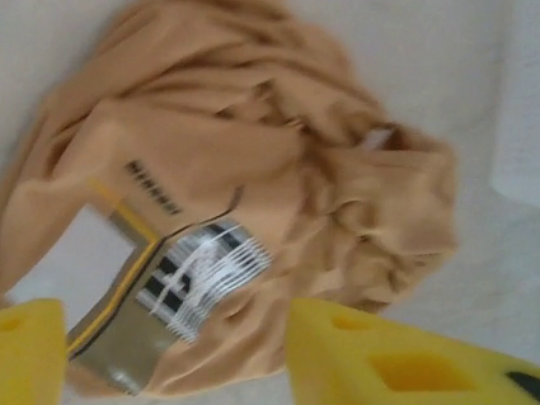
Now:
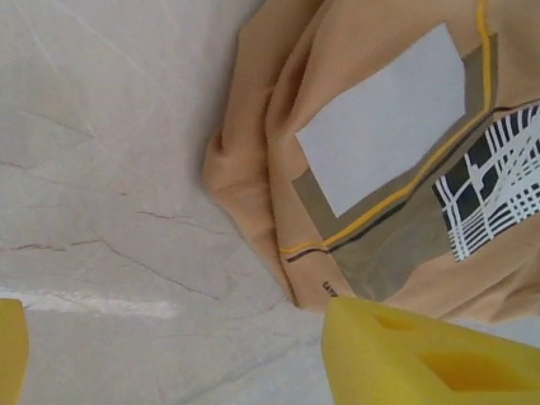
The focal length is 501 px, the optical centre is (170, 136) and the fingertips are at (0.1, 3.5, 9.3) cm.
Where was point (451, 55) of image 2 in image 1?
[98, 221]
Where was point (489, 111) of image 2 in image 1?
[159, 240]
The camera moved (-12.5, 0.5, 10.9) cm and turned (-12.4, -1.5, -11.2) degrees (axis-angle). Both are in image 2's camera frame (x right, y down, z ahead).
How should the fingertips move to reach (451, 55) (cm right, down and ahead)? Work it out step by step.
In image 1: (98, 221)
Lens distortion: small
With the camera's turn undone = (98, 221) rotated by (12.4, 1.5, 11.2) degrees = (108, 98)
Parallax in x = 108 - 451 = -343 px
Pixels from centre = 108 - 170 = -62 px
Depth = (focal length · move right - pixels from centre · move ahead) / parallax = (501 · (-12.5) - (-62) · 10.9) / (-343) = (-6262.5 - (-675.8)) / (-343) = -5586.7 / (-343) = 16.3 cm
Right of the camera ≈ 9.3 cm
Down from the camera ≈ -2.7 cm
From the fingertips = (right, down, depth) - fingertips = (9.3, -2.7, 16.3) - (0.1, 3.5, 9.3) = (9.2, -6.2, 7.0) cm
Would the fingertips close on that exact spot? no
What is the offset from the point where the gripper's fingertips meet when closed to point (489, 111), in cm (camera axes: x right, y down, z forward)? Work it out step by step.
In image 1: (159, 240)
Lens distortion: small
With the camera's turn undone = (159, 240) rotated by (12.4, 1.5, 11.2) degrees = (163, 128)
Parallax in x = 163 - 489 = -326 px
Pixels from centre = 163 - 170 = -7 px
Depth = (focal length · move right - pixels from centre · move ahead) / parallax = (501 · (-12.5) - (-7) · 10.9) / (-326) = (-6262.5 - (-76.3)) / (-326) = -6186.2 / (-326) = 19.0 cm
Right of the camera ≈ 12.3 cm
Down from the camera ≈ -1.0 cm
From the fingertips = (right, down, depth) - fingertips = (12.3, -1.0, 19.0) - (0.1, 3.5, 9.3) = (12.2, -4.5, 9.7) cm
Would the fingertips close on that exact spot? no
